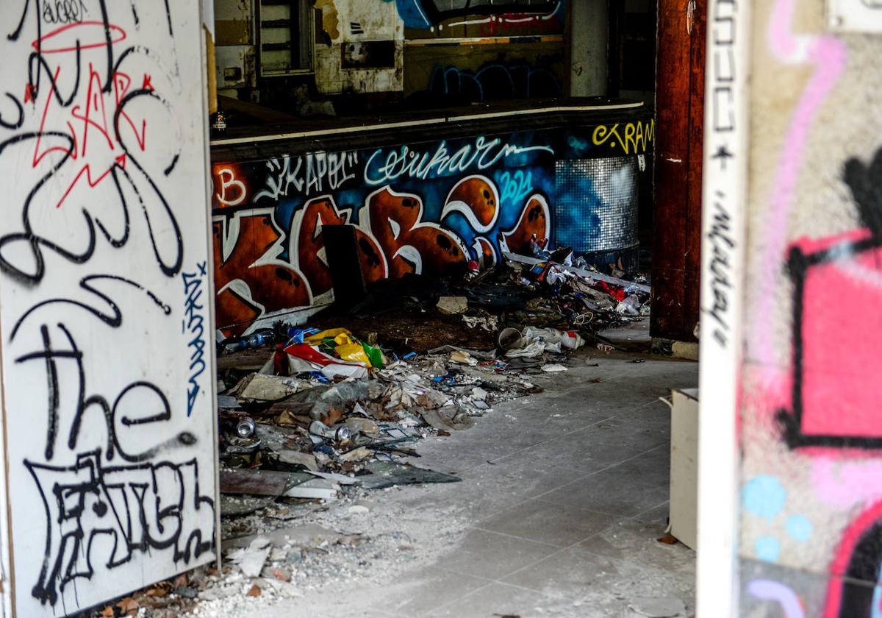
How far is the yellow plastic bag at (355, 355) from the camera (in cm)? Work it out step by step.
Opposite edges: (335, 350), (370, 361)
Real size ≈ 32.4 cm
Apparent size = √((370 - 335)² + (361 - 350)²) = 37 px
Focal length ≈ 1130 px
Distance from the camera = focal length × real size / apparent size = 1130 × 32.4 / 37 = 989.5 cm
